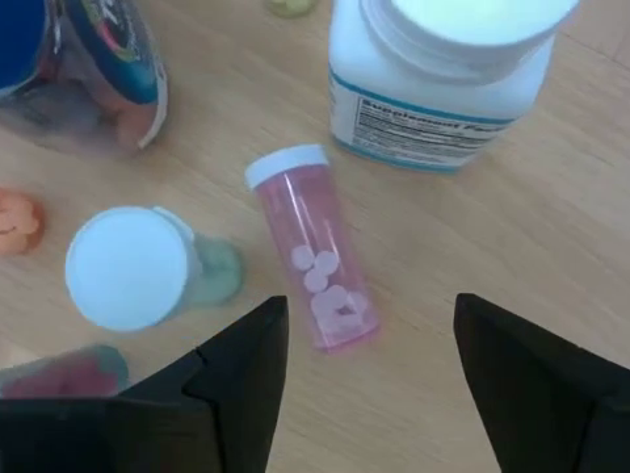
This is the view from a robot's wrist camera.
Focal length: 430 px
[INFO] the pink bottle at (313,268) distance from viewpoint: 0.13 metres
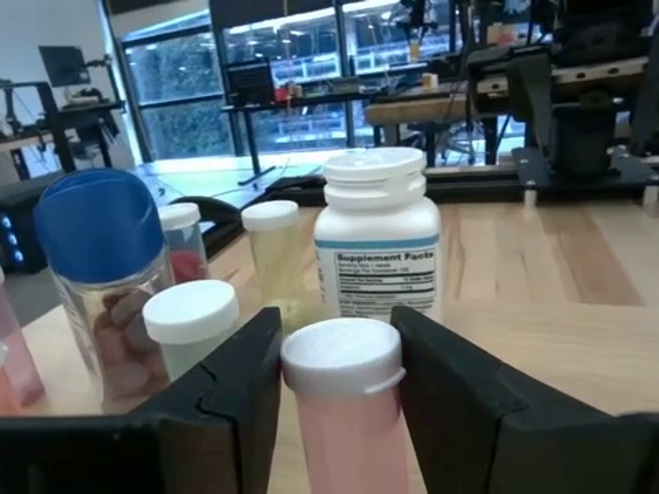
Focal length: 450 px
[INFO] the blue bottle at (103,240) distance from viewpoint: 0.14 metres
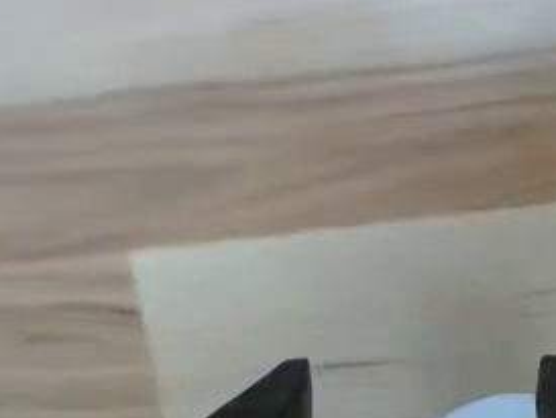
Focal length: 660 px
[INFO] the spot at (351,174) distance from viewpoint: 0.13 metres
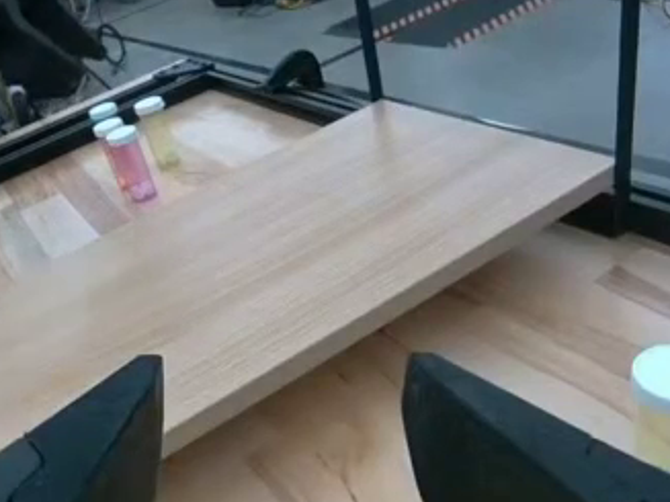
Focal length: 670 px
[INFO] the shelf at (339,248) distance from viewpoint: 0.35 metres
